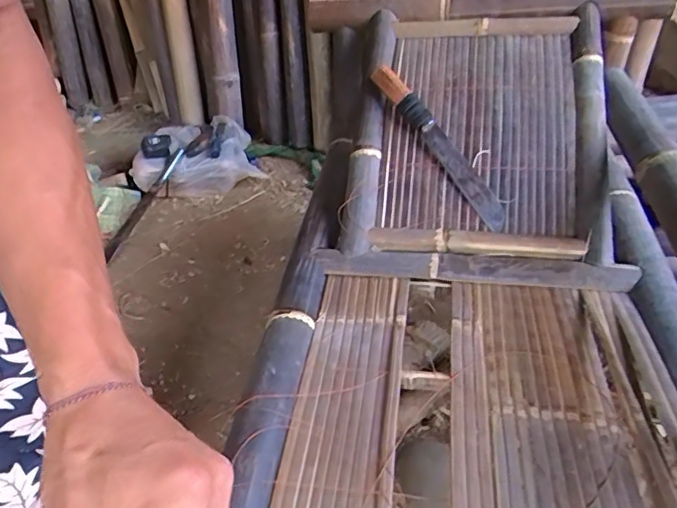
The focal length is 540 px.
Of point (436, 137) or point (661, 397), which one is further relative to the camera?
point (436, 137)

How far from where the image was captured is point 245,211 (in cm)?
154.3

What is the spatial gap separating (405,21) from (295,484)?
2.607ft

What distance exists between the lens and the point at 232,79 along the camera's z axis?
1693 mm

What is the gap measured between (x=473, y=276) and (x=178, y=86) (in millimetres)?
1335

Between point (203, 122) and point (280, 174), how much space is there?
1.040ft

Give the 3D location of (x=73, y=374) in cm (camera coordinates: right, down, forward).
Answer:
(-12.3, 5.6, 24.9)

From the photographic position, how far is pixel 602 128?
0.853m

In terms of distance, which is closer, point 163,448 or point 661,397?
point 163,448

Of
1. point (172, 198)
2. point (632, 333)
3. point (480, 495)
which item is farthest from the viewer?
point (172, 198)

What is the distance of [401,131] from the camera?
0.914 metres

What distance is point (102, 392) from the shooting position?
25.0 cm

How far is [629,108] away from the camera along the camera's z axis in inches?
34.28

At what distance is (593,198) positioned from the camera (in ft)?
2.793

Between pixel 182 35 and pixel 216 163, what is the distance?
0.507 metres

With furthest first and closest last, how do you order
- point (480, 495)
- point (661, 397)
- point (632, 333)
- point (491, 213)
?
point (491, 213)
point (632, 333)
point (661, 397)
point (480, 495)

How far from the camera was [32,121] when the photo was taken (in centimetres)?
30.3

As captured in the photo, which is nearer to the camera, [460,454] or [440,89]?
[460,454]

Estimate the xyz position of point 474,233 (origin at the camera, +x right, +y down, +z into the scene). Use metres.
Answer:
(0.217, -0.032, 0.866)

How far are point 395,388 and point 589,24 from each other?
0.702m

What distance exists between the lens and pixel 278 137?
179.2 cm

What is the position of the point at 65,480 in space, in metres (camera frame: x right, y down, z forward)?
(-0.116, 0.096, 0.228)

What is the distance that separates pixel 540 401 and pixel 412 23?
2.230 ft
